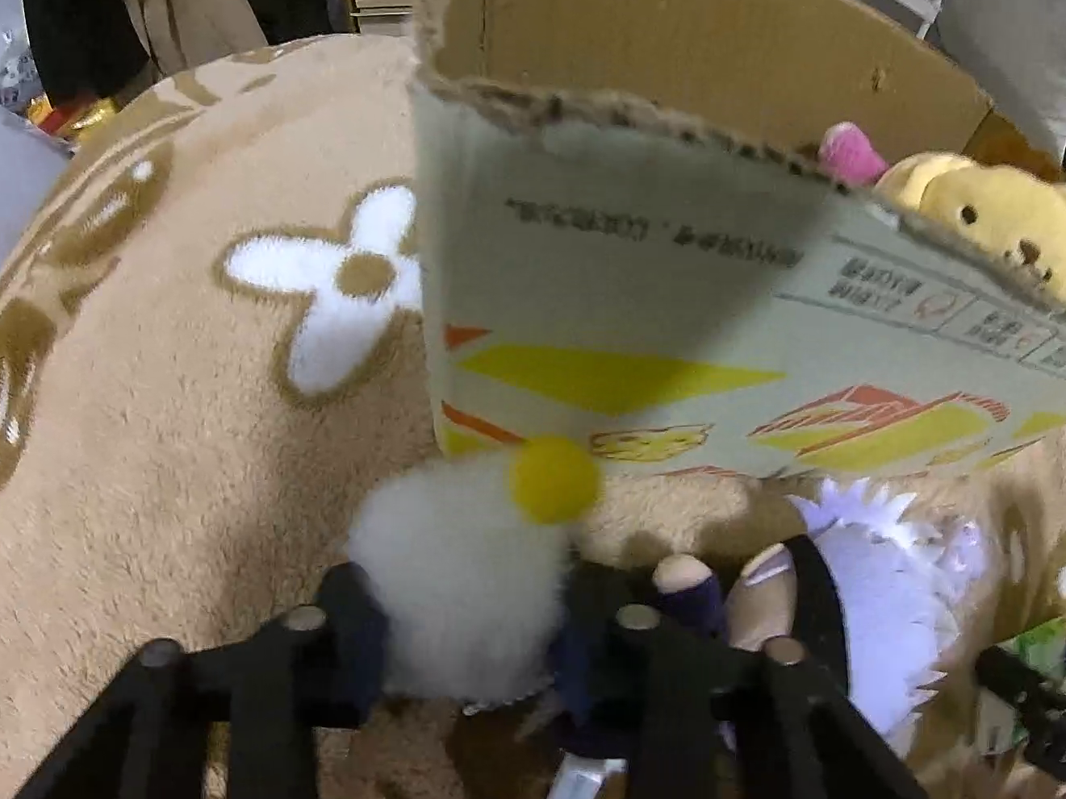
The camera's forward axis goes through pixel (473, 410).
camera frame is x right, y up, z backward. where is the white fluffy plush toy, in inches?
(-0.1, -1.4, -3.6)
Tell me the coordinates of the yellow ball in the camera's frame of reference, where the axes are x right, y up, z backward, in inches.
(0.7, -0.7, -4.1)
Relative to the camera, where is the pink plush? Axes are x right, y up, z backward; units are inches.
(5.8, 3.8, -5.3)
